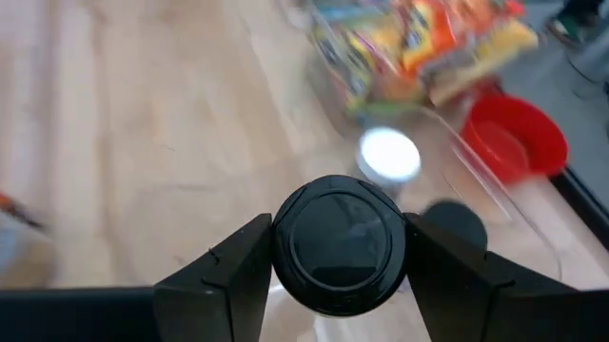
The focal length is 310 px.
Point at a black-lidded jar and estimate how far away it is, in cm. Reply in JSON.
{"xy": [338, 241], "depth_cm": 8.9}
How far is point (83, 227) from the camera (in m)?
0.279
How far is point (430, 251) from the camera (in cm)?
8.1
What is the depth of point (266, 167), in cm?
34.1
